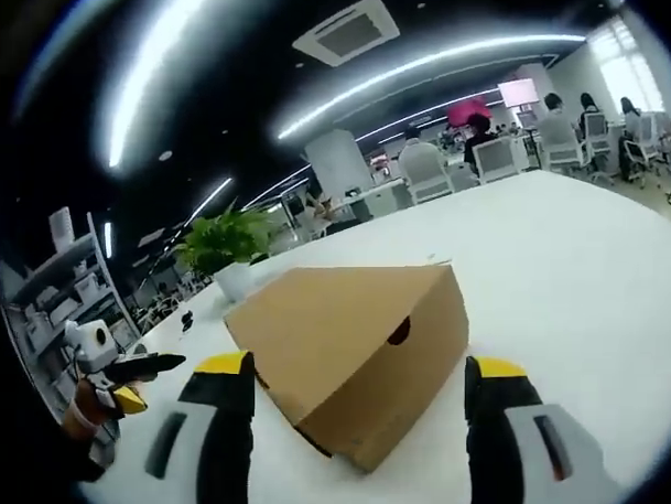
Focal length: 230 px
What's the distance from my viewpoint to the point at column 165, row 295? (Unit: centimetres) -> 422.3 centimetres
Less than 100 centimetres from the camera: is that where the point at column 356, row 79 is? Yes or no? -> no
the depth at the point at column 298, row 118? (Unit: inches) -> 132.0 inches
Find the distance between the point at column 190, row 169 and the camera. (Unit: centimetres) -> 306.4 centimetres
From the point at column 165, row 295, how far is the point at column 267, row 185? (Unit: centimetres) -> 359.3 centimetres
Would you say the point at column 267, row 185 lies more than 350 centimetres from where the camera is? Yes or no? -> yes
